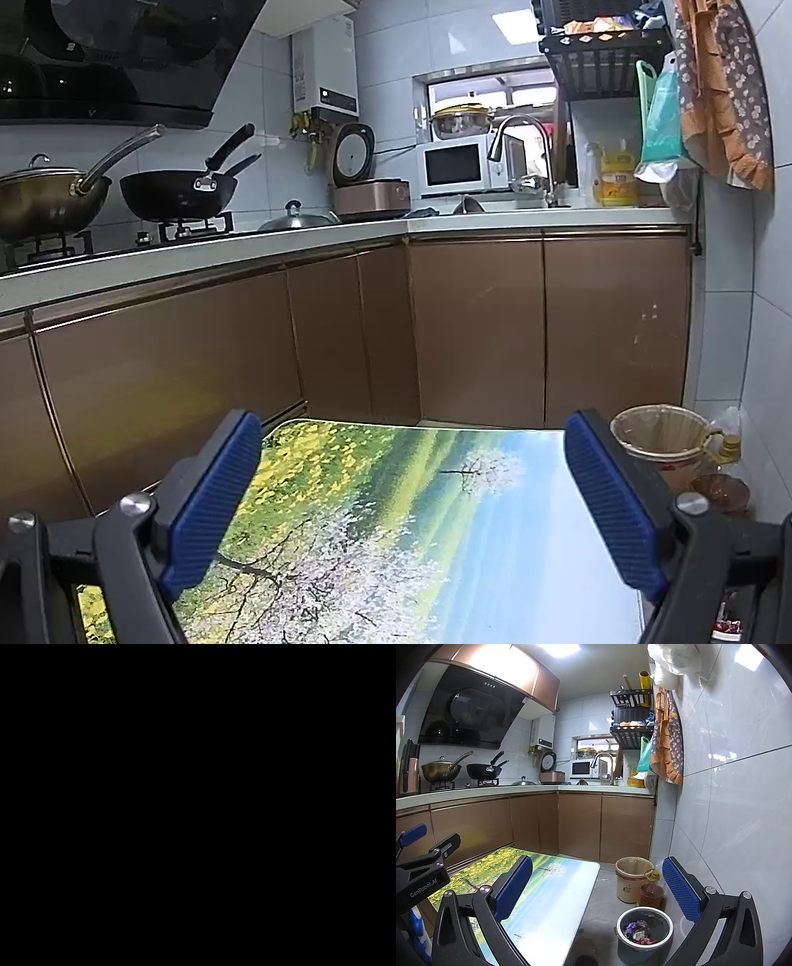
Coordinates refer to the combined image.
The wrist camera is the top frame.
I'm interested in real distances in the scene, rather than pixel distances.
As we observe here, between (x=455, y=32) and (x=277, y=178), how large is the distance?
106.5cm

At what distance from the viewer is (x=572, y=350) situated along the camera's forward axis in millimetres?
1291

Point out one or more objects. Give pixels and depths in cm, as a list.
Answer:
- low table [420, 563]: 43.5 cm
- beige lined bucket [663, 440]: 102.1 cm

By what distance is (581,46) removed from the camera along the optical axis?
1.02m

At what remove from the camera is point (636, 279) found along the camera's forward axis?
114.9cm

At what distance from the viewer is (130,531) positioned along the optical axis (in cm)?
6.8

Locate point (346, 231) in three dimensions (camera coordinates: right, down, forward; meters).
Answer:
(-0.128, -0.232, 1.125)

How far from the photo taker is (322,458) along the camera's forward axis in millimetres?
683

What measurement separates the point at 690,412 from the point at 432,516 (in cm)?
85.3

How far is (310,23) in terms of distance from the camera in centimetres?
148.0

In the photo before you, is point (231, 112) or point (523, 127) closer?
point (231, 112)

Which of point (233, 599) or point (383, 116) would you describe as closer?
point (233, 599)

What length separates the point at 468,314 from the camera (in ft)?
4.66

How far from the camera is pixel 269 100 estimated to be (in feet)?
5.21

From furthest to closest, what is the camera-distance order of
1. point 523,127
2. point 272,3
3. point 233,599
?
point 523,127, point 272,3, point 233,599

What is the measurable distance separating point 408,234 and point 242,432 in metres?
1.37

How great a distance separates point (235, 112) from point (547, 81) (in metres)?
1.38

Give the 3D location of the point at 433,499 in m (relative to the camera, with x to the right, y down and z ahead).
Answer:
(0.048, 0.235, 0.552)
